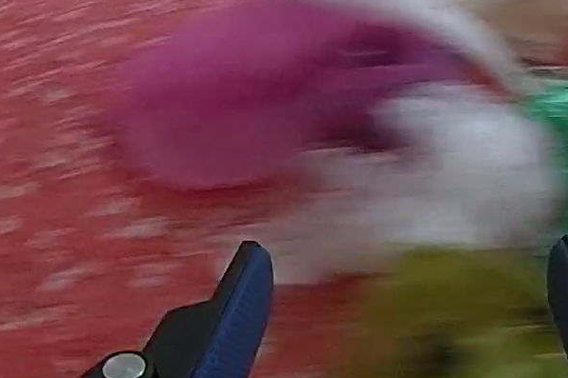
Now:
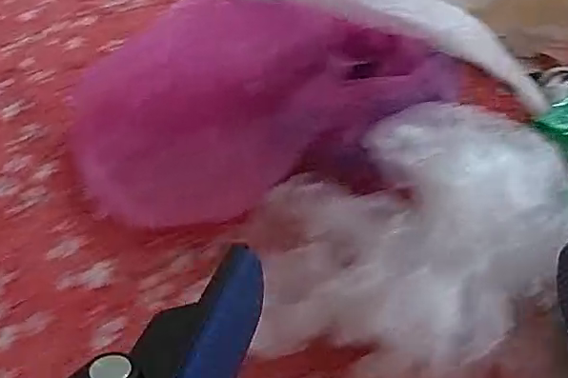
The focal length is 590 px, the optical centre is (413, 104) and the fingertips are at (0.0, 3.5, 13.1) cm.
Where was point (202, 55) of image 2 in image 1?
[237, 47]
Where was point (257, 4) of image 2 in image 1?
[286, 4]
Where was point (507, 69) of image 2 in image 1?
[497, 62]
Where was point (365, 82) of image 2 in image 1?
[378, 69]
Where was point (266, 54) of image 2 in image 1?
[292, 46]
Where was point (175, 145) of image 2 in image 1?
[214, 121]
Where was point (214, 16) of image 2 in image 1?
[247, 15]
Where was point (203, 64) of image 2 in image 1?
[238, 54]
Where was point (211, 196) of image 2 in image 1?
[244, 163]
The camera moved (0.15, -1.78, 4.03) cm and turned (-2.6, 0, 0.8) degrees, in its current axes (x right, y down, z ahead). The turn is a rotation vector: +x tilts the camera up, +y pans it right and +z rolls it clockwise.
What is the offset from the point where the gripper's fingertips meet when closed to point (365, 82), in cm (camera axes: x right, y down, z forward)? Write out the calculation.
In image 1: (378, 69)
Lens distortion: small
Without the rotation = (378, 69) rotated by (2.6, 0, -0.8) degrees = (377, 43)
Disparity in y = 43 - 82 = -39 px
Pixels from centre = 43 - 104 = -61 px
Depth = (focal length * move down - pixels from centre * move ahead) / disparity = (590 * (-1.78) - (-61) * 4.03) / (-39) = (-1050.2 - (-245.83)) / (-39) = -804.37 / (-39) = 20.6 cm
Right of the camera = (x - centre x) * depth / focal length = (365 - 413) * 20.6 / 590 = -1.7 cm
Down from the camera = (y - centre y) * depth / focal length = (82 - 104) * 20.6 / 590 = -0.8 cm
From the fingertips = (right, down, depth) - fingertips = (-1.7, -0.8, 20.6) - (0.0, 3.5, 13.1) = (-1.7, -4.3, 7.5) cm
Is that point where the fingertips would close? no
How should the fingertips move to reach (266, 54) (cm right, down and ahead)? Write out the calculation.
In image 1: (292, 46)
Lens distortion: small
Without the rotation = (292, 46) rotated by (2.6, 0, -0.8) degrees = (290, 21)
Disparity in y = 21 - 54 = -33 px
Pixels from centre = 21 - 104 = -83 px
Depth = (focal length * move down - pixels from centre * move ahead) / disparity = (590 * (-1.78) - (-83) * 4.03) / (-33) = (-1050.2 - (-334.49)) / (-33) = -715.71 / (-33) = 21.7 cm
Right of the camera = (x - centre x) * depth / focal length = (266 - 413) * 21.7 / 590 = -5.4 cm
Down from the camera = (y - centre y) * depth / focal length = (54 - 104) * 21.7 / 590 = -1.8 cm
From the fingertips = (right, down, depth) - fingertips = (-5.4, -1.8, 21.7) - (0.0, 3.5, 13.1) = (-5.4, -5.3, 8.6) cm
Is that point where the fingertips would close? no
